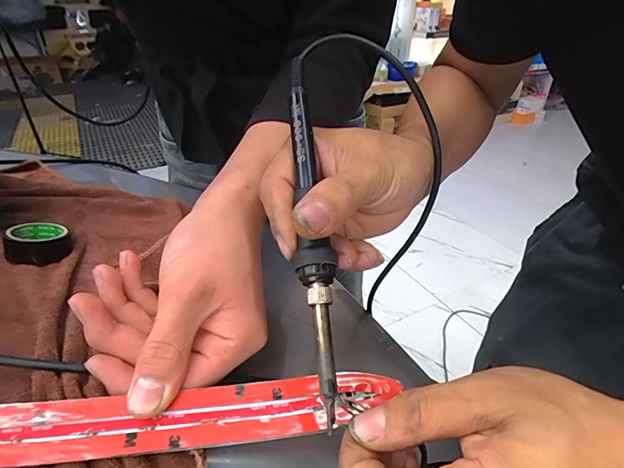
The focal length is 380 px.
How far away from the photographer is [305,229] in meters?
0.182

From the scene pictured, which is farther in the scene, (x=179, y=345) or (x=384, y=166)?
(x=384, y=166)

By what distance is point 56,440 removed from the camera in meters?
0.175

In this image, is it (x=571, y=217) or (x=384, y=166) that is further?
(x=571, y=217)

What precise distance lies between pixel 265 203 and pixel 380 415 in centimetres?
12.4

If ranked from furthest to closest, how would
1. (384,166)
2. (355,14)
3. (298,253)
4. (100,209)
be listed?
(100,209), (355,14), (384,166), (298,253)

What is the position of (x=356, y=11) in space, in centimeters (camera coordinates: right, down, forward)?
(4.2, -21.0, 35.9)

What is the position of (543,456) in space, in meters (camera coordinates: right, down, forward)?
(0.086, 0.082, 0.141)

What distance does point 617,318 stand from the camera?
41.3 cm

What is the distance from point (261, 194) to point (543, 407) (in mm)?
169

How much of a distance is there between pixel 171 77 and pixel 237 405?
45.0 cm

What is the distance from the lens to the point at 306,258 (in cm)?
19.1

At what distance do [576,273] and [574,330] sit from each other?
0.070 m

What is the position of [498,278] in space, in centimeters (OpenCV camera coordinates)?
(90.8, 21.5, 185.7)

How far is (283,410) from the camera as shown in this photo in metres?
0.201

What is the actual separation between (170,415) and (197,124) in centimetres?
41.0

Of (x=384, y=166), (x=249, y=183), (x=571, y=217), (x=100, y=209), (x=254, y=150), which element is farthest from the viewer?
(x=571, y=217)

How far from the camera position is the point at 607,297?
1.373 ft

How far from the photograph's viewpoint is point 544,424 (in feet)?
0.497

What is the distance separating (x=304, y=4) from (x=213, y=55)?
13.4 centimetres

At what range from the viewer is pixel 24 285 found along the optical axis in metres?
0.277

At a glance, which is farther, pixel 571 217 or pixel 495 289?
pixel 495 289

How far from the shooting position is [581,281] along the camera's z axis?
440 millimetres
